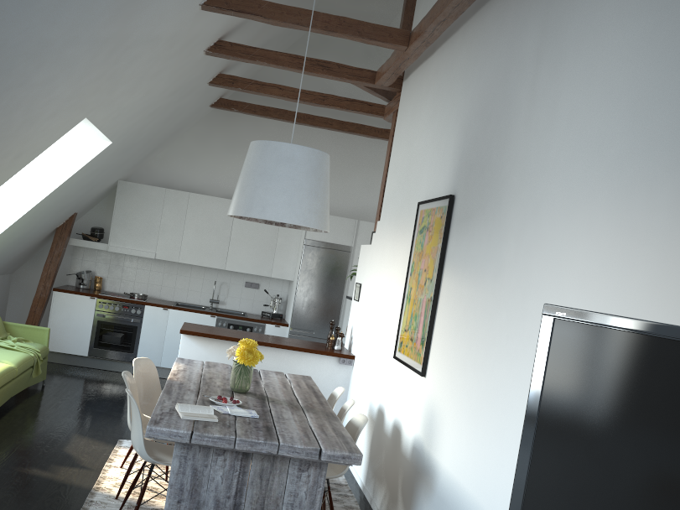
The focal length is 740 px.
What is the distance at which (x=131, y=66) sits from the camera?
565 cm

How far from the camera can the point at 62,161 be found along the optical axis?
23.9 feet

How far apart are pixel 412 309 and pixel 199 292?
17.1 feet

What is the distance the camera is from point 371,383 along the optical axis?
6.27m

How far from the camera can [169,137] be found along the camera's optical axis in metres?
9.35

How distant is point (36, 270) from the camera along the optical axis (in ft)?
31.5

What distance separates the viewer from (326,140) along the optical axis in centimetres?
1017

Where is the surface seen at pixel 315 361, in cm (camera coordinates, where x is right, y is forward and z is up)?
(-23, 712, -103)

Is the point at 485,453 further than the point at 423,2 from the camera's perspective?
No

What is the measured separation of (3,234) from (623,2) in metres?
6.24

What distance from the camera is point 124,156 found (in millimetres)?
8340

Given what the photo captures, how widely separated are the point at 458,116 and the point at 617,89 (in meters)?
2.14

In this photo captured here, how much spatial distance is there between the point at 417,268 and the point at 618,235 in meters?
2.62

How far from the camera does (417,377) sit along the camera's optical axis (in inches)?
195

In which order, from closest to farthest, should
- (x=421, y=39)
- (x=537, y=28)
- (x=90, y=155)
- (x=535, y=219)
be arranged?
(x=535, y=219) < (x=537, y=28) < (x=421, y=39) < (x=90, y=155)

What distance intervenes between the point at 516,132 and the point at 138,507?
299 cm

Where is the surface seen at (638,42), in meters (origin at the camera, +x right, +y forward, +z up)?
(1.12, 2.86, 0.79)

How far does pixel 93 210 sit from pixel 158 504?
5.77 m

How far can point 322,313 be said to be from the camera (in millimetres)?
9390

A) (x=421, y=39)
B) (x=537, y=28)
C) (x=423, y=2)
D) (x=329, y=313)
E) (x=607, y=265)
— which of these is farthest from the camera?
(x=329, y=313)

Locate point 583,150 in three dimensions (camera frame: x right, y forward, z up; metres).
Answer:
(1.01, 3.15, 0.43)

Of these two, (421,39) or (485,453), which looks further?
(421,39)
